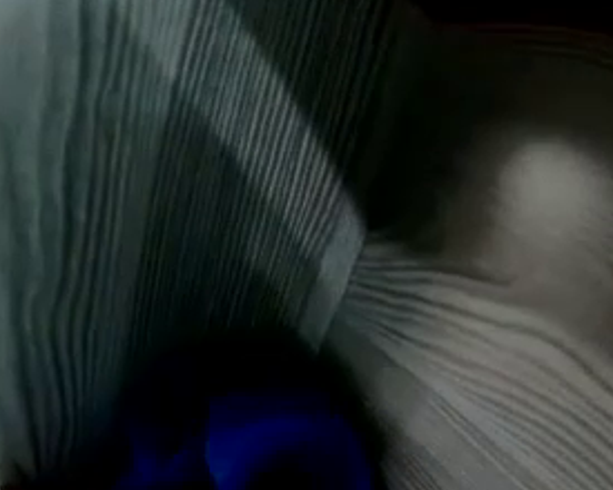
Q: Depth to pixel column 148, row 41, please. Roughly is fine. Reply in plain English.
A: I'd say 72 mm.
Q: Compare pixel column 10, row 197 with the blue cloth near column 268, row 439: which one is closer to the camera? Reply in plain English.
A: Pixel column 10, row 197 is closer to the camera.
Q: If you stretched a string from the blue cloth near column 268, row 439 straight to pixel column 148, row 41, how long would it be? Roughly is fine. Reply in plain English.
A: 121 mm
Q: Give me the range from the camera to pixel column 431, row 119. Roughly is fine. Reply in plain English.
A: Around 116 mm.
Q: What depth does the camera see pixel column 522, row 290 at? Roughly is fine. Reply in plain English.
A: Close to 89 mm.
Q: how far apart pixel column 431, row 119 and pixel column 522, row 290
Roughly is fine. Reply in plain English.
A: Best guess: 63 mm.
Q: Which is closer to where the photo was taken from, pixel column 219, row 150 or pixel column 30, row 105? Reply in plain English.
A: Pretty sure it's pixel column 30, row 105.
